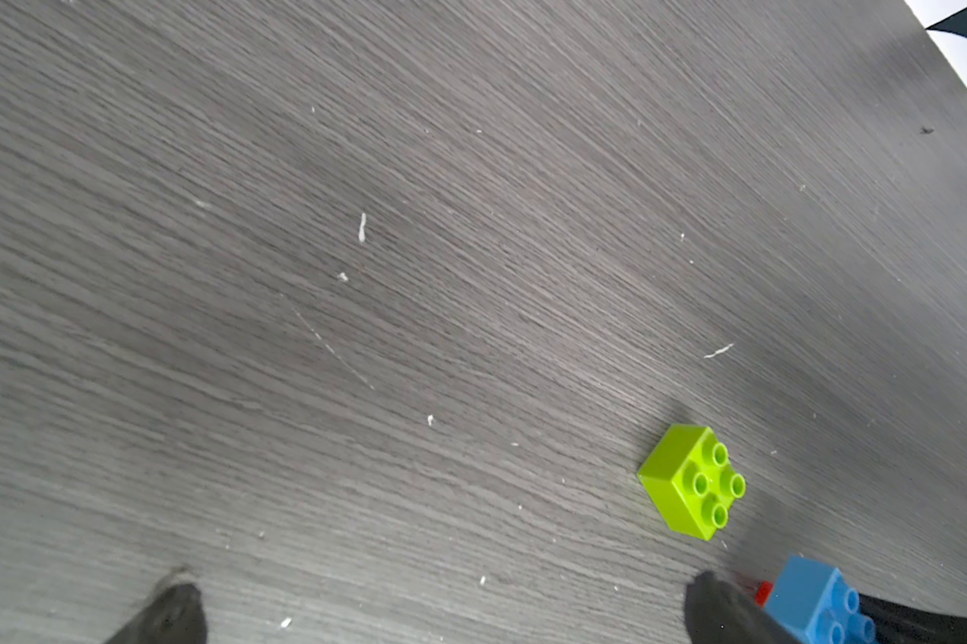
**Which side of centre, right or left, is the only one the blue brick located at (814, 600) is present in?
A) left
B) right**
B)

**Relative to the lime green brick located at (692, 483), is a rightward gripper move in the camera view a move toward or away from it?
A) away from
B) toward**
B)

